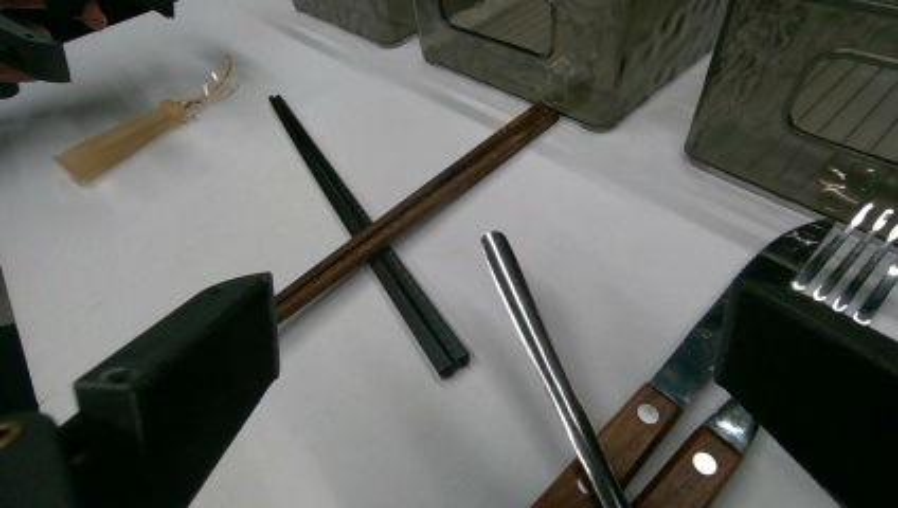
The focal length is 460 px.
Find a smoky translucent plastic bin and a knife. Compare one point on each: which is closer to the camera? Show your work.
Smoky translucent plastic bin: pixel (581, 56), depth ≈ 21.5 cm
Knife: pixel (638, 428), depth ≈ 13.3 cm
Comparison: 13.3 < 21.5
Closer: knife
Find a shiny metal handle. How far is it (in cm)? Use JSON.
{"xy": [500, 257], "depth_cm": 19.2}
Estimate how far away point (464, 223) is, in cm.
20.8
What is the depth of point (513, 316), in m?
0.172
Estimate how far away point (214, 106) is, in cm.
31.9
